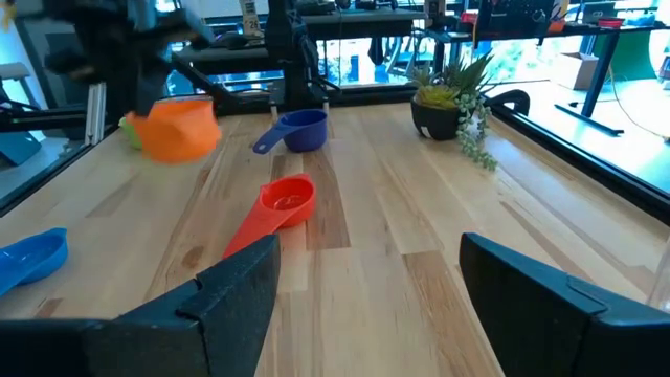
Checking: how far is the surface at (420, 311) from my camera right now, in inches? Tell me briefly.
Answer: 10.4 in from the camera.
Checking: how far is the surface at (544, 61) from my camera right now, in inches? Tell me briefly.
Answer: 132.2 in from the camera.
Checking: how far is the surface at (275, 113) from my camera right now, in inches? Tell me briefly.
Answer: 27.0 in from the camera.
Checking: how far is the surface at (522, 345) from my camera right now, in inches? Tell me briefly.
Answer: 3.0 in from the camera.
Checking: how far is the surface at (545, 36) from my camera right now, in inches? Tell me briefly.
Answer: 90.8 in from the camera.
